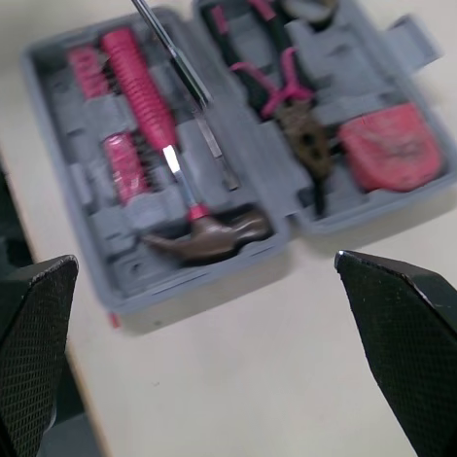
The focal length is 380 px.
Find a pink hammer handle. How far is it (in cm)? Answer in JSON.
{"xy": [157, 123], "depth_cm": 24.9}
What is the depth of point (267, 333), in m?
0.22
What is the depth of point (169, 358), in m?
0.22
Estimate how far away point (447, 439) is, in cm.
6.3
